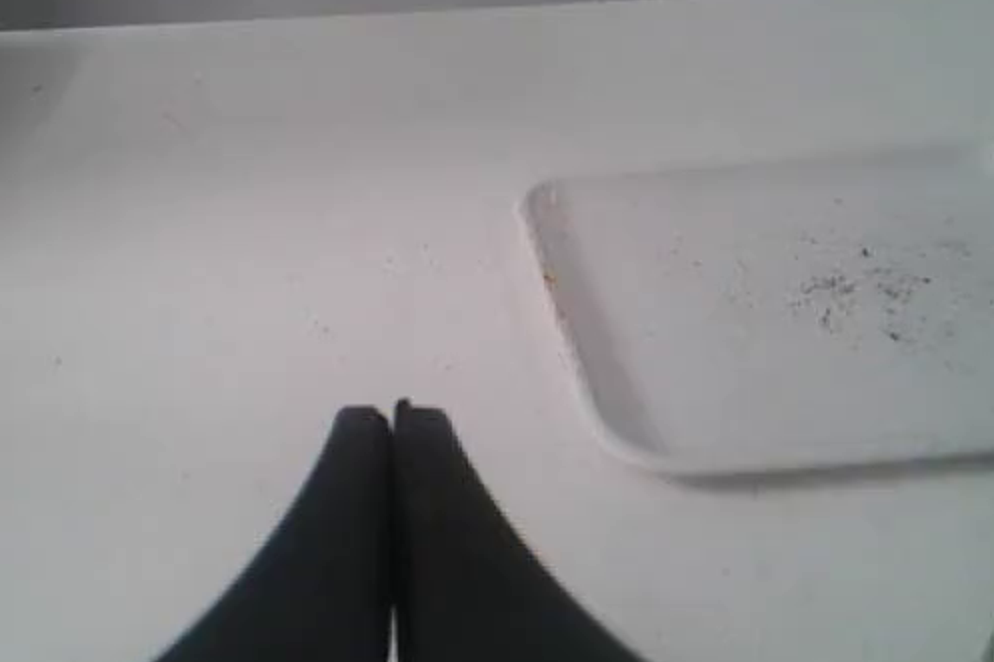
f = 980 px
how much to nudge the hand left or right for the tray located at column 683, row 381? Approximately 11.4 cm right.
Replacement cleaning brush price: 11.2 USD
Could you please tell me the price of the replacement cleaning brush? 11.2 USD
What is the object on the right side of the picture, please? A shallow white tray
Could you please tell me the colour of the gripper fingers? The gripper fingers are black.
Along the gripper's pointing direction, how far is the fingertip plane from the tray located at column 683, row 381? 22.8 cm more.
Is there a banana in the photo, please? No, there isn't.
